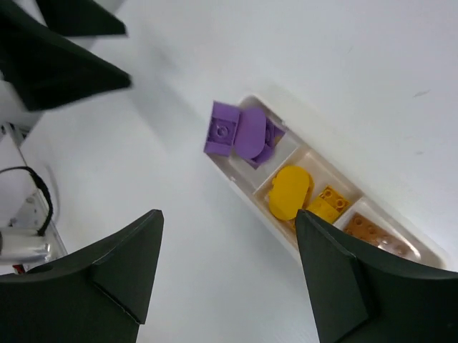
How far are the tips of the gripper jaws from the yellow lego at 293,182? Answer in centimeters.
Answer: 18.5
